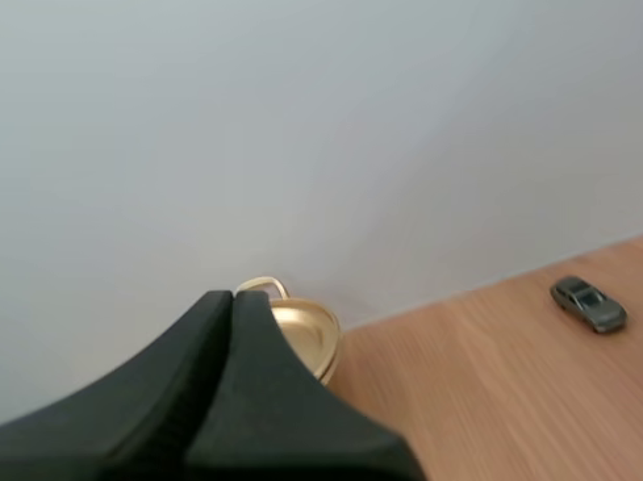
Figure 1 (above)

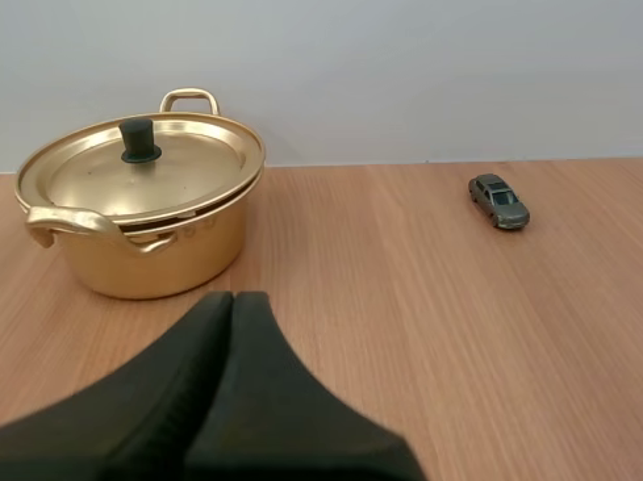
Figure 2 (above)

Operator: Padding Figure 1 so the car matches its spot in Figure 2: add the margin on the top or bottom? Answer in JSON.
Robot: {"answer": "bottom"}
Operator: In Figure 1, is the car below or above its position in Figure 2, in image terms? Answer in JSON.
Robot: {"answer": "below"}
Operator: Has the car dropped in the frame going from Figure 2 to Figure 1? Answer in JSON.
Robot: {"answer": "yes"}
